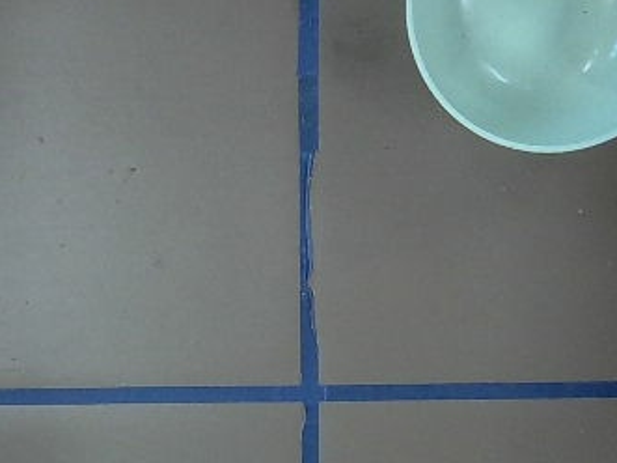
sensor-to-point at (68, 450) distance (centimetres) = 50
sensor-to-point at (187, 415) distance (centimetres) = 50
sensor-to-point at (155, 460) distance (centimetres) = 50
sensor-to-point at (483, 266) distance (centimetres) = 47
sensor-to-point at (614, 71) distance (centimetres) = 43
